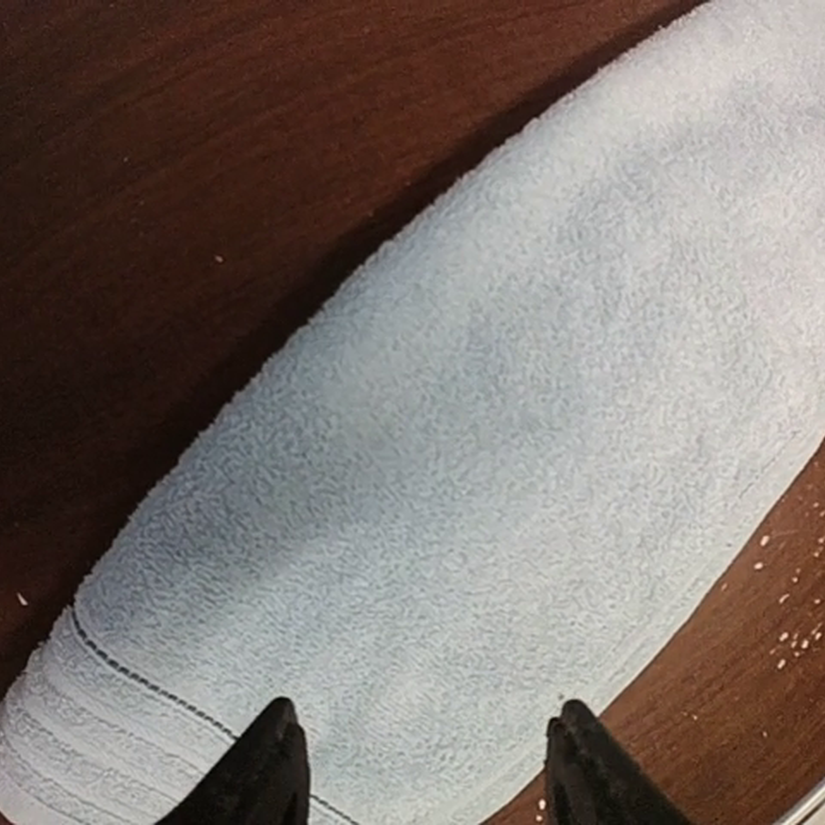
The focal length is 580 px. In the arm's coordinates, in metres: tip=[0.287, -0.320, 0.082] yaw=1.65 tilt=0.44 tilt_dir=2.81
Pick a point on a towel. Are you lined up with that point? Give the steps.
Towel: pixel (471, 497)
Going straight down, the gripper lands at: (383, 611)
Offset right in the image ≈ 0.026 m
Offset up in the image ≈ 0.032 m
Image right, in the arm's axes = (cos(yaw), sin(yaw)) = (cos(1.65), sin(1.65)) = (-0.079, 0.997)
Image up, in the arm's axes = (-sin(yaw), cos(yaw)) = (-0.997, -0.079)
Move = offset right × image right + offset up × image up = 0.026 × (-0.079, 0.997) + 0.032 × (-0.997, -0.079) = (-0.034, 0.023) m
Goal = tip + move = (0.287, -0.320) + (-0.034, 0.023) = (0.253, -0.297) m
Length of the move = √((-0.034)² + 0.023²) = 0.041 m
Lined up (within 0.02 m)? 0.041 ≥ 0.02, so no
